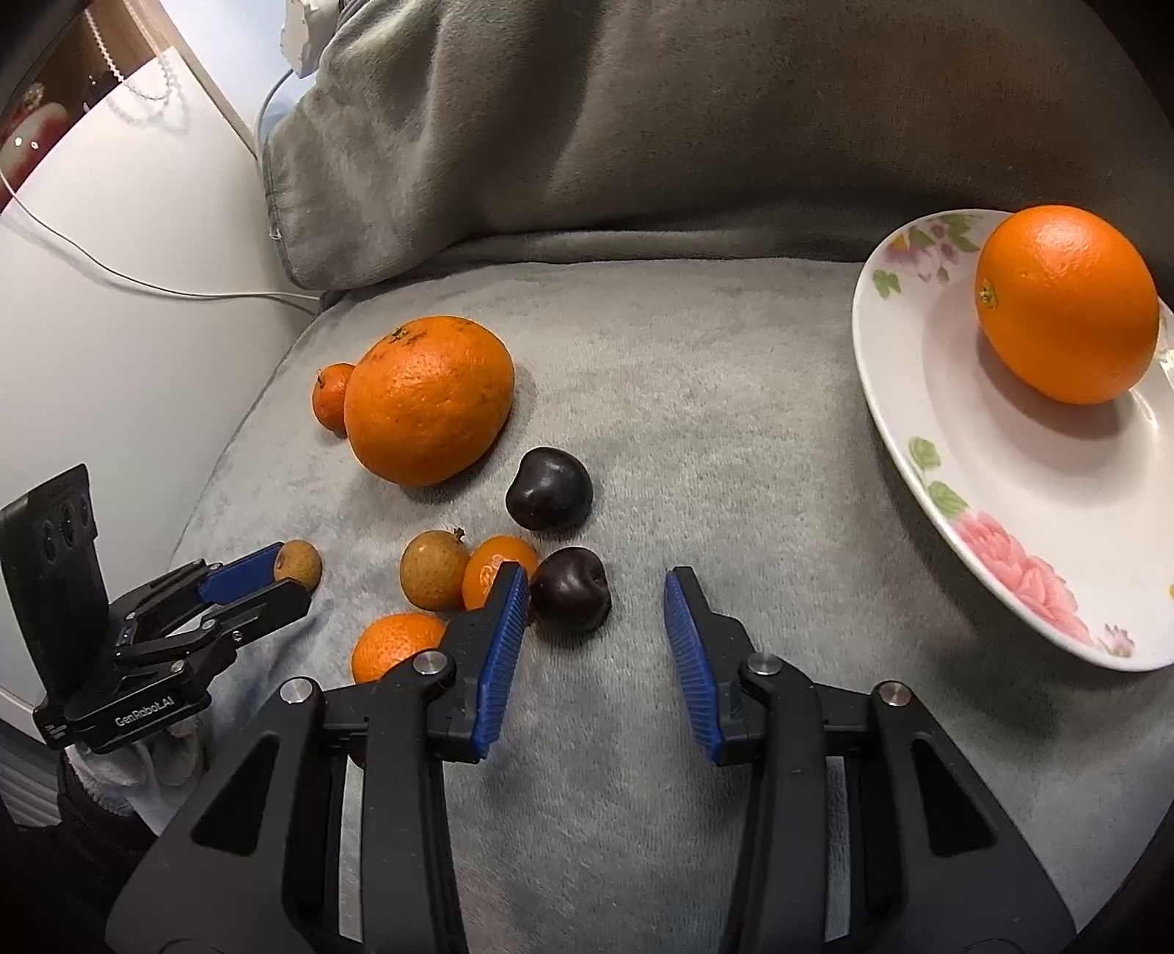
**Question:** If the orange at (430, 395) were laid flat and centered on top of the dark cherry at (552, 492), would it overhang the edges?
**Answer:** yes

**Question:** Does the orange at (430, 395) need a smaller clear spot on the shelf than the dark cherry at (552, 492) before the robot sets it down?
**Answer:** no

